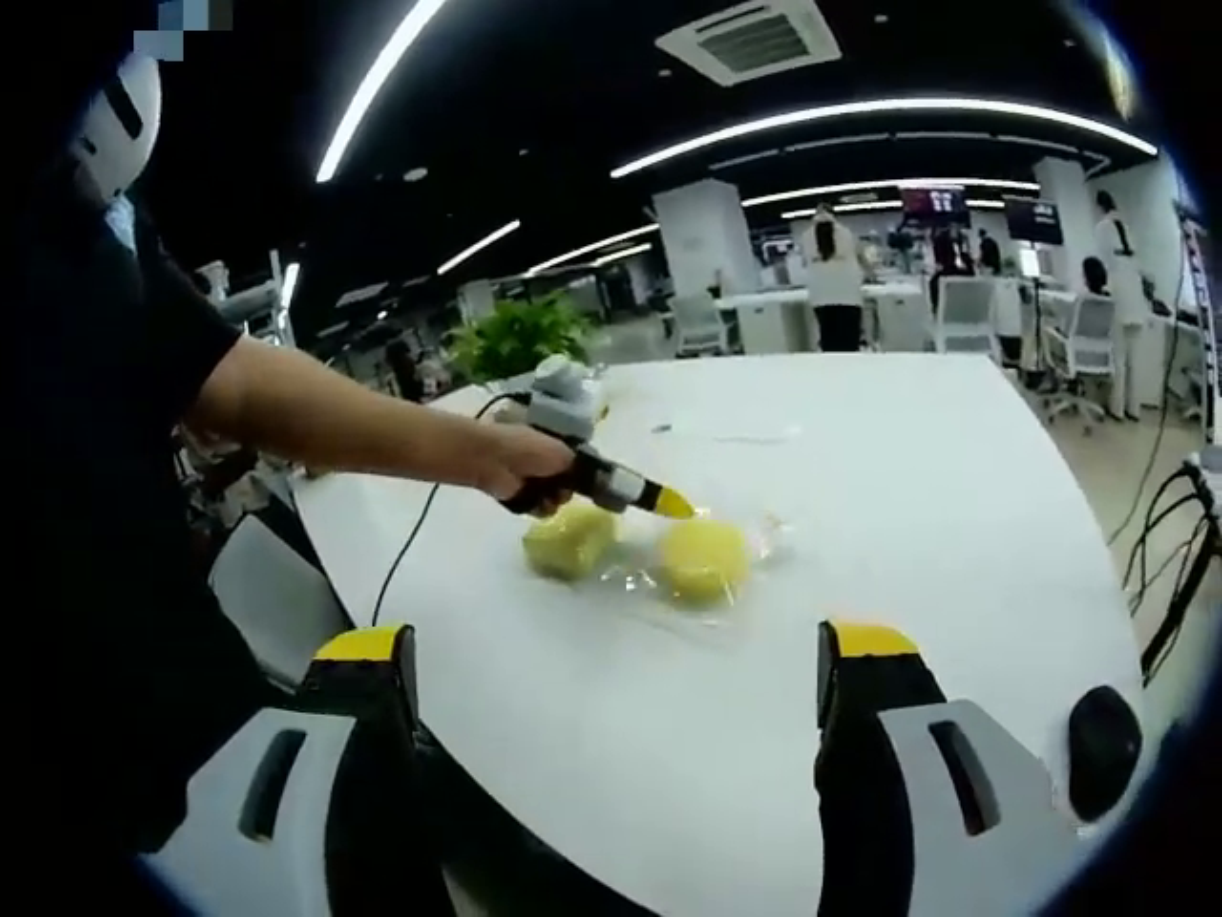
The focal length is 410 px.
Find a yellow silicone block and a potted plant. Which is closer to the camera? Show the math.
Yellow silicone block: at (707, 558), depth ≈ 32.6 cm
Potted plant: at (503, 344), depth ≈ 94.5 cm
Depths: 32.6 < 94.5
Answer: yellow silicone block
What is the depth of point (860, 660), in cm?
7.4
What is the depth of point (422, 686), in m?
0.292
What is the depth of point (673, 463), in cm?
60.9
